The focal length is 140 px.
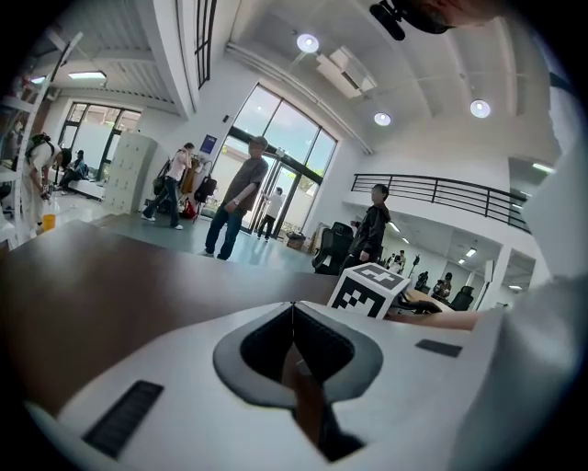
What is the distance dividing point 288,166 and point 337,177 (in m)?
2.022

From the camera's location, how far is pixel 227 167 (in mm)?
3508

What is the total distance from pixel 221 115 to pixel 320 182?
153.48 inches

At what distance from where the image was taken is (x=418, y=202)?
3185mm

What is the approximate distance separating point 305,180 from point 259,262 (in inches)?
140.56

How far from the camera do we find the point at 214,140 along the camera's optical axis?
9.399ft

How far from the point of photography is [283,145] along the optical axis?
13.283ft

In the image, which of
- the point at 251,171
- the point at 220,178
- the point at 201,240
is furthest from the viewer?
the point at 220,178

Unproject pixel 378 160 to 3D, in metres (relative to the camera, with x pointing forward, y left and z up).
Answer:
(4.577, -3.369, 2.937)

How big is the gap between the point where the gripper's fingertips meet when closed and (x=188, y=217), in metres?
3.982

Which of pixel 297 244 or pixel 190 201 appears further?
pixel 297 244

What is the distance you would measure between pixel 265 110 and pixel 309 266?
4.788 m

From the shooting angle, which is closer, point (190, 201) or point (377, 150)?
point (190, 201)

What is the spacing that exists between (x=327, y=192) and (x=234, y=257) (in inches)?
163.48

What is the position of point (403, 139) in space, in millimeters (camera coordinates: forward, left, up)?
(3712, -4087, 3548)

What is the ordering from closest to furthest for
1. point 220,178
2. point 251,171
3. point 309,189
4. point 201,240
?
point 251,171
point 201,240
point 220,178
point 309,189

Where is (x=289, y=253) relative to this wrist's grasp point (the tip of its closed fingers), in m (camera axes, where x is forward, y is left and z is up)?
(3.757, 0.113, -0.471)

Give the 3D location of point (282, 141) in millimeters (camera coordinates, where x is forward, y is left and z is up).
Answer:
(3984, 358, 3038)

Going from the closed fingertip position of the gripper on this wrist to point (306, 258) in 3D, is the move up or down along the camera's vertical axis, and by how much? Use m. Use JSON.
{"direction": "down", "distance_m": 0.646}

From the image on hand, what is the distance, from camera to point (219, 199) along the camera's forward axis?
12.062 ft

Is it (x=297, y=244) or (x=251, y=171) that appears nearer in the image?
(x=251, y=171)

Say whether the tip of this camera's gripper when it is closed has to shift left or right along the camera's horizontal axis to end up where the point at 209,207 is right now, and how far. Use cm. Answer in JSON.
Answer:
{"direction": "left", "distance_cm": 245.2}

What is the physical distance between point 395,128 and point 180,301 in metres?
7.252

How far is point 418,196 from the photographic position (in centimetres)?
326.0

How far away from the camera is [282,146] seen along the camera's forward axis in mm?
4050

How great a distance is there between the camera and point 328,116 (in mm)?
4043

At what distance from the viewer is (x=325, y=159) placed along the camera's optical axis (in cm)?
493.6
